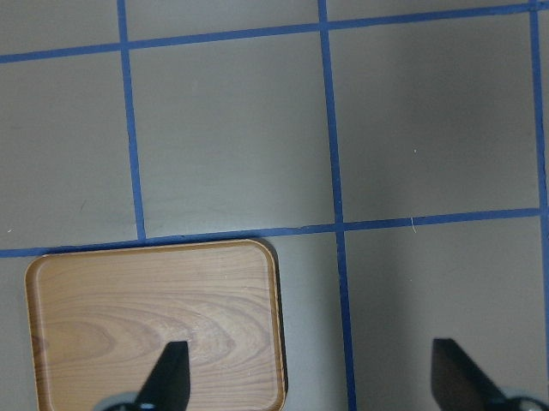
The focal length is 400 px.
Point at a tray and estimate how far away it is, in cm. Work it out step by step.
Position in the image: (128, 325)
Opposite edges: (31, 343), (282, 323)
Span in the image = sqrt((282 - 31)^2 + (343 - 323)^2) = 252 px
Real span ≈ 31.8 cm
Distance from the camera = focal length * real span / span in the image = 400 * 31.8 / 252 = 50.5 cm
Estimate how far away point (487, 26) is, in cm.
46.7
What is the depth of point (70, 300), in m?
0.496
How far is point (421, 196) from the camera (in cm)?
47.7
